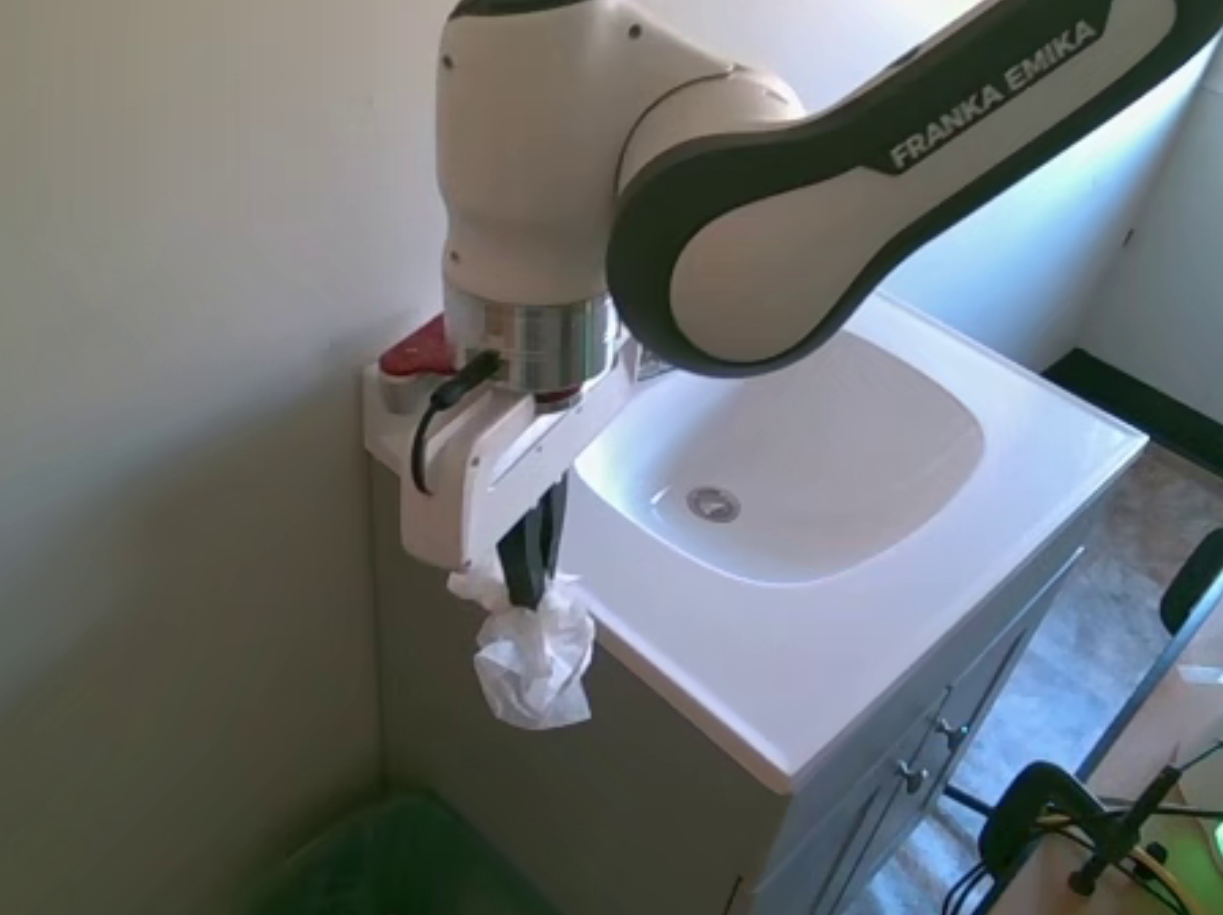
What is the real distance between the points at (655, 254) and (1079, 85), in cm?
16.5
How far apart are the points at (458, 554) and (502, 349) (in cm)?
10.1
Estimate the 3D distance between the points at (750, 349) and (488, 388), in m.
0.157
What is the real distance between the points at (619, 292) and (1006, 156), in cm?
15.4
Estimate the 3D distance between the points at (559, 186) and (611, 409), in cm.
19.4
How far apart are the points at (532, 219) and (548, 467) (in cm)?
15.3
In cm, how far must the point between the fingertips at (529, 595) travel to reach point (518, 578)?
2.3
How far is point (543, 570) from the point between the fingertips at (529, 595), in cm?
2.9
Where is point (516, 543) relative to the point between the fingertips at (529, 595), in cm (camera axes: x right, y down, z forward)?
-0.4, -3.3, -4.4
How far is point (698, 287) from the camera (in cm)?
40.4
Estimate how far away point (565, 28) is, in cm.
43.5
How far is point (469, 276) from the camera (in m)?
0.502
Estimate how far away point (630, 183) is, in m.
0.442
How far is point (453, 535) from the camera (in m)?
0.517
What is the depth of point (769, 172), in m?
0.392
